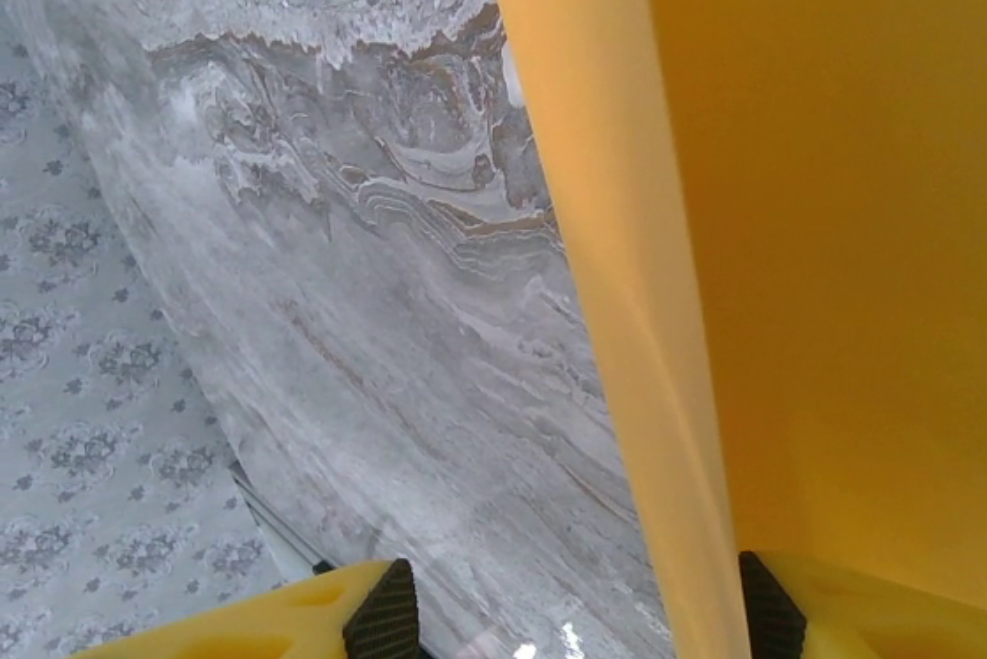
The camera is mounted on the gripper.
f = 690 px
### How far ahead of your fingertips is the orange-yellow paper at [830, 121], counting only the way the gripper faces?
0.029 m

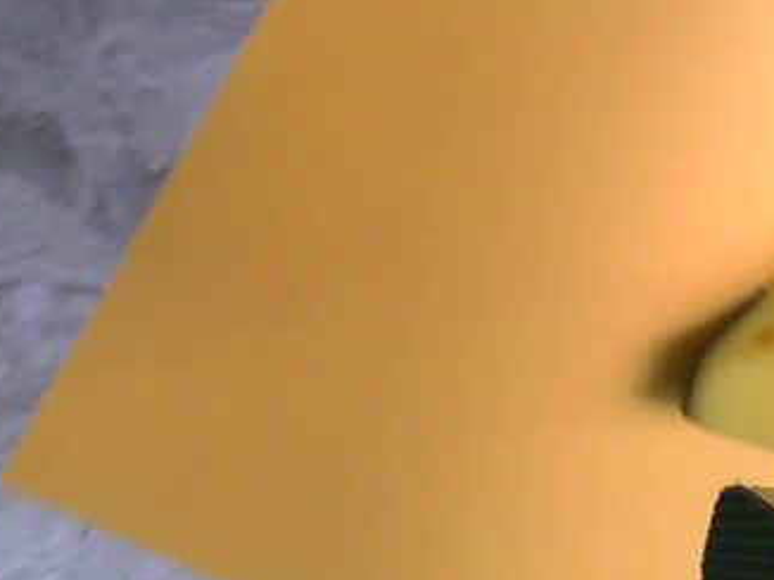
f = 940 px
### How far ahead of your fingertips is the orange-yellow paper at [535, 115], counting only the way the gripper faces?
0.062 m

